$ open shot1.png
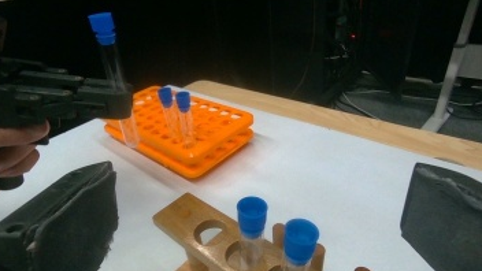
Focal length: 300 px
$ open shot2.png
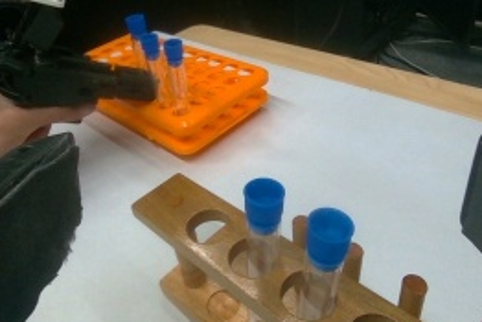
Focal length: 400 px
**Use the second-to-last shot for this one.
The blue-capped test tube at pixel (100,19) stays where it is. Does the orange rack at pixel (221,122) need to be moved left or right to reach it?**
left

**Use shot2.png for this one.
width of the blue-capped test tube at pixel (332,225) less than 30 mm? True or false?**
True.

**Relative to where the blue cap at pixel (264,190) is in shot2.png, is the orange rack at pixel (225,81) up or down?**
up

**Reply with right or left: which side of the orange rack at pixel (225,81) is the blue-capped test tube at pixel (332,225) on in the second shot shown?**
right

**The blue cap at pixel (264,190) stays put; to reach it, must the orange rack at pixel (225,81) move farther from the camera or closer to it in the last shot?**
closer

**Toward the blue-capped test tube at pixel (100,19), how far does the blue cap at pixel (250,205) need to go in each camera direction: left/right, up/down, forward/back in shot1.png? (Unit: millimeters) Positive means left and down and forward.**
103, -124, 50

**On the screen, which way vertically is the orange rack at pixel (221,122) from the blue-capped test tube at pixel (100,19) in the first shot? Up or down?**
down

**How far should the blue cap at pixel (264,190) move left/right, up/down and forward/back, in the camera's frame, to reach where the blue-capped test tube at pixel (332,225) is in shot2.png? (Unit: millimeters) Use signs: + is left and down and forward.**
-23, 9, -20

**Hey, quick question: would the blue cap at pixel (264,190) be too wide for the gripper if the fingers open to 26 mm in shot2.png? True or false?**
False.

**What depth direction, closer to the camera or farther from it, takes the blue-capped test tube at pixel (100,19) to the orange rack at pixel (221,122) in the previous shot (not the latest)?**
farther

